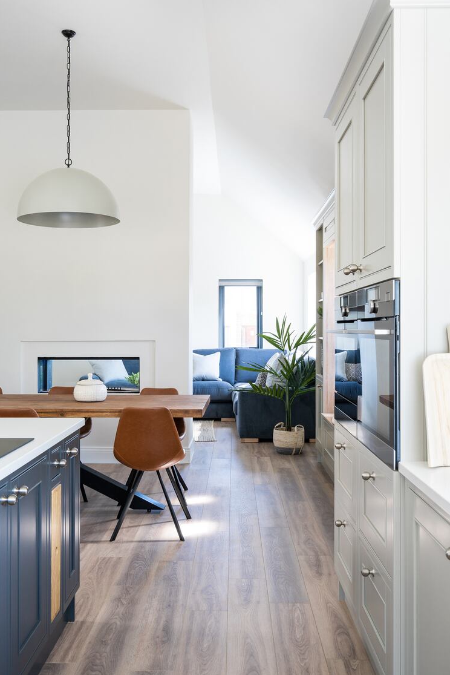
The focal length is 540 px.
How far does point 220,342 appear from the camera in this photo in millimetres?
8129

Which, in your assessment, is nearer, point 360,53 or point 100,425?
point 360,53

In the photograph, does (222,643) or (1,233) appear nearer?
(222,643)

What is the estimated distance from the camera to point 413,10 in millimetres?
1538

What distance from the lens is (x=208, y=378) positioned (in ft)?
23.9

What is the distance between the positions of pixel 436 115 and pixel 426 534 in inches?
45.6

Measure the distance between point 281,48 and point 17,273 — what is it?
2.94m

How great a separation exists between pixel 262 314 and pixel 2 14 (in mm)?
5442

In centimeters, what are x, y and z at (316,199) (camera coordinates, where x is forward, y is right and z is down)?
(519, 87, -132)

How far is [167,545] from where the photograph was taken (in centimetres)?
304

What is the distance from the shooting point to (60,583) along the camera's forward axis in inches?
78.5

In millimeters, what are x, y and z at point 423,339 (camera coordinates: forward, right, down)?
(1569, 574, 5)

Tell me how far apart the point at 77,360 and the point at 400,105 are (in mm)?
3919

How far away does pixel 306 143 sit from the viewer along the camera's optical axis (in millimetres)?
4191

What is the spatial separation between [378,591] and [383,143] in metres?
1.40

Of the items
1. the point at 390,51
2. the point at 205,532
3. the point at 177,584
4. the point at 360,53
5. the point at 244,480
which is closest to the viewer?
the point at 390,51

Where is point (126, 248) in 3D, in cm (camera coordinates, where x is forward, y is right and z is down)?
(483, -88, -79)

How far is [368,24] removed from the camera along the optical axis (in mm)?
1736

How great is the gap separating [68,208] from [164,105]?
7.33ft

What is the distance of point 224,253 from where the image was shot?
8152 millimetres

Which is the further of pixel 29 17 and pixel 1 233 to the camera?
pixel 1 233

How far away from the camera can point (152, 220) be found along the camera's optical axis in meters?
4.84

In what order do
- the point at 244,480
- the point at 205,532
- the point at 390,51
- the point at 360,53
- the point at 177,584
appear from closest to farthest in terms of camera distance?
the point at 390,51 < the point at 360,53 < the point at 177,584 < the point at 205,532 < the point at 244,480
